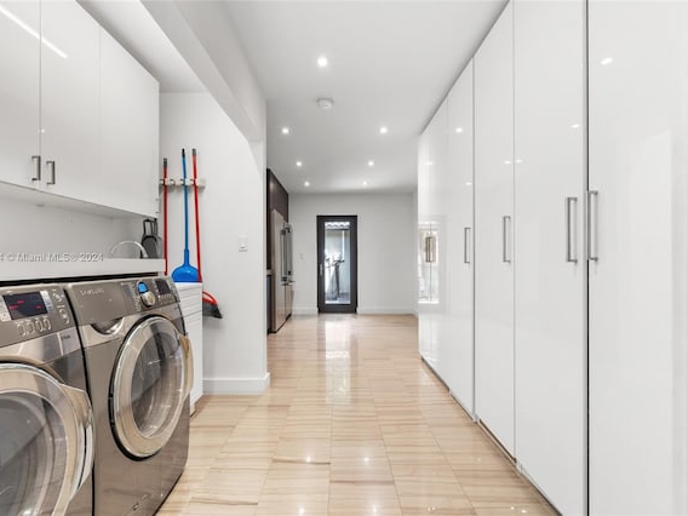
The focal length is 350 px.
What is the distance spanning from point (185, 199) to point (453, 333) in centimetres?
240

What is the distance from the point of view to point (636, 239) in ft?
3.54

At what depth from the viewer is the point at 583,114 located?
129 centimetres

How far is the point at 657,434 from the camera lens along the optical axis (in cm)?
100

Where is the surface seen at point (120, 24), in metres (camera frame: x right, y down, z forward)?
(-1.33, -1.38, 2.06)

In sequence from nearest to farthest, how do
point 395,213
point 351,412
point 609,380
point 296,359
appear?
1. point 609,380
2. point 351,412
3. point 296,359
4. point 395,213

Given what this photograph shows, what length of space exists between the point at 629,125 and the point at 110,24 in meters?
2.64

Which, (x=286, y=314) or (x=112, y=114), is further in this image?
(x=286, y=314)

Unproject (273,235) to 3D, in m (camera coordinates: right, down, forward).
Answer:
(-1.07, -0.33, 5.26)

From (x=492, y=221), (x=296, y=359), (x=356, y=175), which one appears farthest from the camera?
(x=356, y=175)

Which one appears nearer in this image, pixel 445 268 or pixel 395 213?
pixel 445 268

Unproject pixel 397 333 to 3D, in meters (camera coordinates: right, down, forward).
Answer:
(0.84, 1.19, 5.56)

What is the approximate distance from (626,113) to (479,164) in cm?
115

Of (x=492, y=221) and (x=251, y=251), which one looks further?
(x=251, y=251)

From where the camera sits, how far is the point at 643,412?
1.05 metres

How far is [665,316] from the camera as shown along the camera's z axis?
98cm

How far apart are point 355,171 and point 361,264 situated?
2.58m

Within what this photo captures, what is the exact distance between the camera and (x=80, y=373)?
3.53 feet

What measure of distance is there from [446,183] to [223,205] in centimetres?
186

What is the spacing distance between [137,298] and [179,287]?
1.00 meters

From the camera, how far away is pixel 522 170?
171 centimetres

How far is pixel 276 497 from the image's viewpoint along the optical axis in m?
1.65

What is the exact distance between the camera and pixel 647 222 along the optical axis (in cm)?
104
